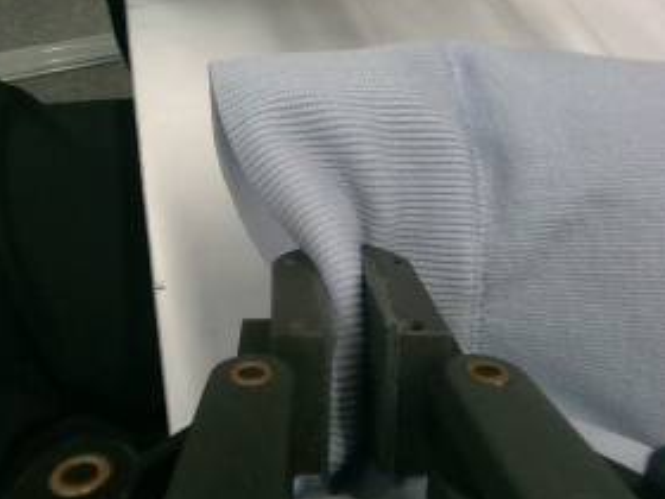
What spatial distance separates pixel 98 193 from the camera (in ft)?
0.915

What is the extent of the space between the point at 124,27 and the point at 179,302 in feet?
0.508

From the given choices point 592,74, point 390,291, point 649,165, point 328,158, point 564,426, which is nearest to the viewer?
point 564,426

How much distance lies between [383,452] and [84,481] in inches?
1.78

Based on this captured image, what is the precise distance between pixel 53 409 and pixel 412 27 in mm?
256

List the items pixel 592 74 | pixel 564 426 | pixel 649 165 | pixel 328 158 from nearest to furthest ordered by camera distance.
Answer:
1. pixel 564 426
2. pixel 328 158
3. pixel 649 165
4. pixel 592 74

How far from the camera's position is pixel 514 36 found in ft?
0.777

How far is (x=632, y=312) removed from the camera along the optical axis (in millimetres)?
129

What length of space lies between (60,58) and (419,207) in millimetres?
1274

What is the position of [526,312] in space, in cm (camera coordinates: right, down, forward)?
(4.7, 1.6, 13.1)

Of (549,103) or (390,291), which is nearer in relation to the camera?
(390,291)

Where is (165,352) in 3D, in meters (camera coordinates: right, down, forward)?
(-0.052, 0.032, 0.156)

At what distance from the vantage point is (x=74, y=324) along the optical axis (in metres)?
0.259

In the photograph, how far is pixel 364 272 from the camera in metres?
0.101

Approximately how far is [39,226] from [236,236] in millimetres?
148

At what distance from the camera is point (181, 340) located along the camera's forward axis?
0.158 m

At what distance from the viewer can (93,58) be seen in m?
1.140

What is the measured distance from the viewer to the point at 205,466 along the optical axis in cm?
5.3

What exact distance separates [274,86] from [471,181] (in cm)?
5.1

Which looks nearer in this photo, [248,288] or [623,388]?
[623,388]

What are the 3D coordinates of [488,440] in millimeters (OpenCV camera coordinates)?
(17, 22, 60)

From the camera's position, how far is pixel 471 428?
0.063m

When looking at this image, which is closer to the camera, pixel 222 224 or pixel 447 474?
pixel 447 474
